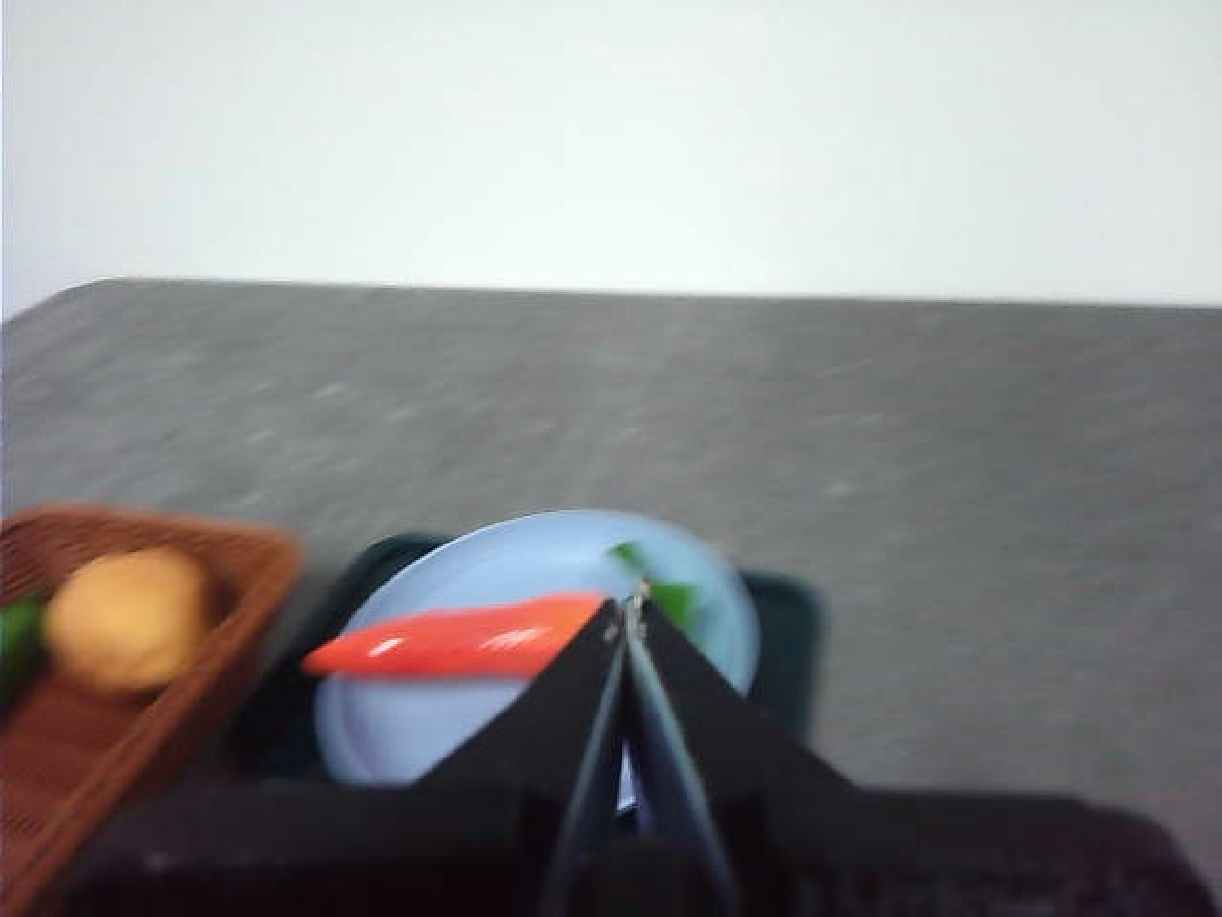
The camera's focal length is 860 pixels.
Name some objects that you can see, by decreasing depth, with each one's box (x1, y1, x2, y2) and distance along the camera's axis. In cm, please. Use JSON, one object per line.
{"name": "green toy vegetable", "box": [0, 596, 44, 711], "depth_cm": 42.9}
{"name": "black tray", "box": [220, 533, 821, 781], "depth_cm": 41.3}
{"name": "brown basket", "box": [0, 504, 300, 917], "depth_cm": 40.2}
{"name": "light blue plate", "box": [315, 510, 760, 785], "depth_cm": 39.9}
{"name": "orange toy carrot", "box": [302, 592, 607, 678], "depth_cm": 39.7}
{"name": "yellow round toy food", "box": [44, 548, 212, 692], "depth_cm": 39.6}

